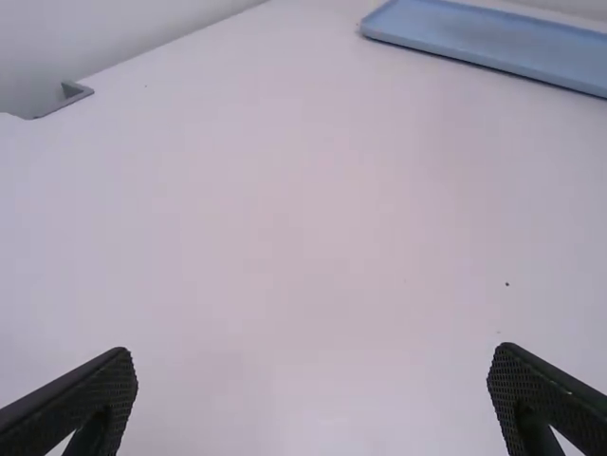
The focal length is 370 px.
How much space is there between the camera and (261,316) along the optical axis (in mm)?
193

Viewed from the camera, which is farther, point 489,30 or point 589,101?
point 489,30

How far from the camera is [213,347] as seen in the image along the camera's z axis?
7.03 inches

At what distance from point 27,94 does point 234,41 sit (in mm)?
236

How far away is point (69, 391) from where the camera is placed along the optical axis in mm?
70

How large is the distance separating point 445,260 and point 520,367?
0.158 m

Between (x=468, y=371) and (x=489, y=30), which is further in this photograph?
(x=489, y=30)

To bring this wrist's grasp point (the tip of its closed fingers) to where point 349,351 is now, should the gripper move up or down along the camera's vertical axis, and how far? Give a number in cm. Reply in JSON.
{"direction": "down", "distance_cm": 2.5}

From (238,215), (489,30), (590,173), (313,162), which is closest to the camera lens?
(238,215)

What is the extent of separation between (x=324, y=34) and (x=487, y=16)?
34.4 cm

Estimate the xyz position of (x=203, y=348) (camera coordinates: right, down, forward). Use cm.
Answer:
(-5.2, 5.6, 17.8)

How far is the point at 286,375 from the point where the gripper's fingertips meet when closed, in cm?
8.5

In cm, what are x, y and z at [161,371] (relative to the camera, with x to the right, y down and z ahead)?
(-6.8, 6.4, 16.8)

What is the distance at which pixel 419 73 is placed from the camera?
0.448m

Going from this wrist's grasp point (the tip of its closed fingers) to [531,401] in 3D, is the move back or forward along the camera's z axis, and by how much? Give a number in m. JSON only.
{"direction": "back", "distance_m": 0.017}

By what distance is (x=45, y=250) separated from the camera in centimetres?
20.9

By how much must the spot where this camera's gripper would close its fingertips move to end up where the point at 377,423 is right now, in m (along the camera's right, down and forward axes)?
(0.028, 0.049, 0.067)

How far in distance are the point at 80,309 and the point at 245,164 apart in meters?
0.148

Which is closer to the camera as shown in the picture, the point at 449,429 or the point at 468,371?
the point at 449,429

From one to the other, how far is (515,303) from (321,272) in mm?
115

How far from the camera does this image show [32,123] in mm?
297

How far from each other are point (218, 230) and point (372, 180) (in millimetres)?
123

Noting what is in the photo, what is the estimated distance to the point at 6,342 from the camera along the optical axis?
0.558ft

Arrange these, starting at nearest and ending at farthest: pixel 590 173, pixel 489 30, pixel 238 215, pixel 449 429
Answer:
pixel 449 429 → pixel 238 215 → pixel 590 173 → pixel 489 30

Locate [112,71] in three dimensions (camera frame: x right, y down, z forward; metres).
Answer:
(-0.203, -0.163, 0.373)

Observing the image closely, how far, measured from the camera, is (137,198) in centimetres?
24.6

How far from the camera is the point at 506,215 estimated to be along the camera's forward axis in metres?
0.272
